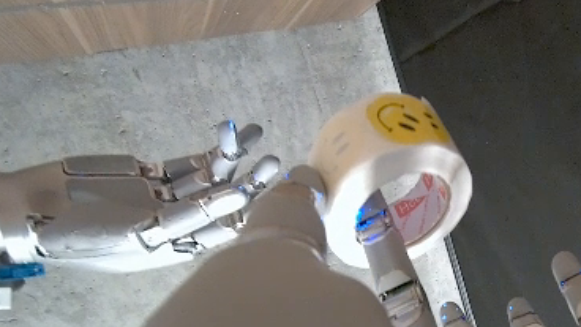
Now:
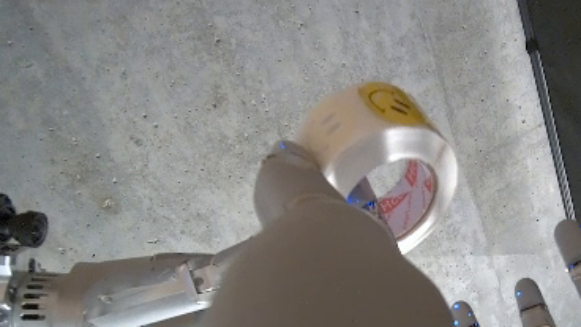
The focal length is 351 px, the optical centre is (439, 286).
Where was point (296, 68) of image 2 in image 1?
hidden
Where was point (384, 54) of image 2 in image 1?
[294, 157]
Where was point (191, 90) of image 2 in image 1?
hidden
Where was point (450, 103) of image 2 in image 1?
hidden
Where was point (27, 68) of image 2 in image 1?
out of view
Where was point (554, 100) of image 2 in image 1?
hidden
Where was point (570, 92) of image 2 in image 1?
hidden
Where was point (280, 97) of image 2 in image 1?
hidden
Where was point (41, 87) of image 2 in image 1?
out of view
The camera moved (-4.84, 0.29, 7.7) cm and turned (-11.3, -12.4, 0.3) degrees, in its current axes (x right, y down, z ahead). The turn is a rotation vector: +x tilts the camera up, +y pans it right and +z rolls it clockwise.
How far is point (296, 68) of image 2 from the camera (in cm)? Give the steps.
Match in image 1: hidden, so can't triangulate
Depth by eye ≈ 68.2 cm
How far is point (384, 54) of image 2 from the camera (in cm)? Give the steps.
Match in image 1: (294, 157)
Lens distortion: small, but non-square pixels can throw off triangulation
Depth by eye ≈ 72.7 cm
